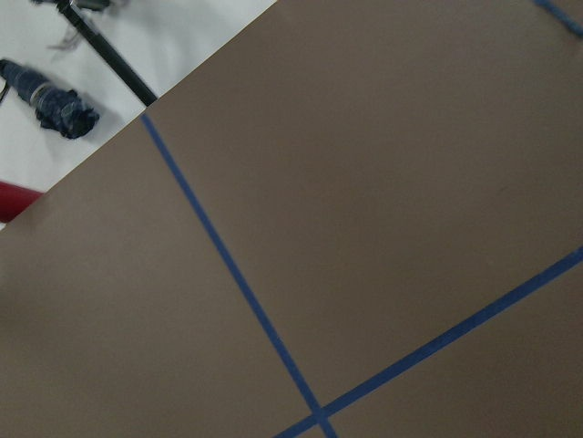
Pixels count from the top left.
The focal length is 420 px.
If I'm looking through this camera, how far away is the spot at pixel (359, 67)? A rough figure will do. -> 44 cm
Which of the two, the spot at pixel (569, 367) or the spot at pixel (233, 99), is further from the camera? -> the spot at pixel (233, 99)
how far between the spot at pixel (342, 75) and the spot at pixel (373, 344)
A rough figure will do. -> 27 cm
